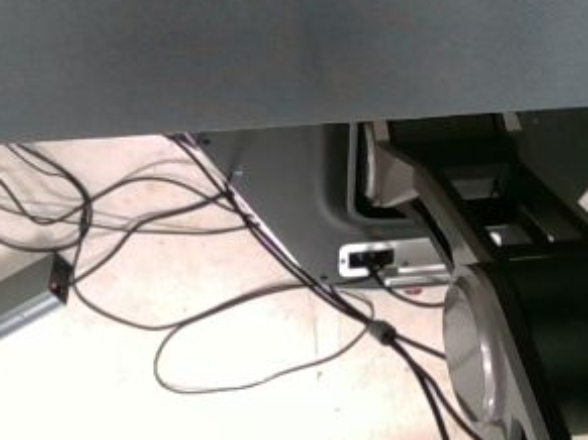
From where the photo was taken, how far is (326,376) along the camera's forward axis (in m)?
1.65

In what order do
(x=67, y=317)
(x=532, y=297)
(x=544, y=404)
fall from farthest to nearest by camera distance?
(x=67, y=317), (x=532, y=297), (x=544, y=404)

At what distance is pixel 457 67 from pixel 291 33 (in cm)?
4.9

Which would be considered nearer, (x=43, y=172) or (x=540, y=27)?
(x=540, y=27)

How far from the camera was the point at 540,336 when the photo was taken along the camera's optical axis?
51.9 cm

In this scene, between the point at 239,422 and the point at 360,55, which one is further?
the point at 239,422

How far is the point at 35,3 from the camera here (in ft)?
0.63

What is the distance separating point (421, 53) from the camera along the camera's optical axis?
0.709ft

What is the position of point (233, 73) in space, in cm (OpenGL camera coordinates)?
(-1.7, 4.0, -21.2)

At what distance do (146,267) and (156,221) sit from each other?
0.11m

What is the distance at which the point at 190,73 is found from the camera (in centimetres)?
21.0

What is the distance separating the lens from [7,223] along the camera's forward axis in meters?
1.30

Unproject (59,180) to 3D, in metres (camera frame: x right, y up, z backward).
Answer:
(-0.384, 0.064, -1.264)

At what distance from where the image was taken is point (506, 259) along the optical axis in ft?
1.93

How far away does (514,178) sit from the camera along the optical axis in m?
0.81

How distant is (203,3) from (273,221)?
2.540 ft

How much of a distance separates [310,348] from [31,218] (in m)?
0.60

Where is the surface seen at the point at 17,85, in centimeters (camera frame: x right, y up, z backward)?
(-7.5, 3.6, -20.6)

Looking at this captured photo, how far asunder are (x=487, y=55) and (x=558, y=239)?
1.666 feet

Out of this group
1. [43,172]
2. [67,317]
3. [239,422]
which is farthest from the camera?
[239,422]

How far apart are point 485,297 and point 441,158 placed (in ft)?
1.09

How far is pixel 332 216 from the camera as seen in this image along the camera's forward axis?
3.182 ft
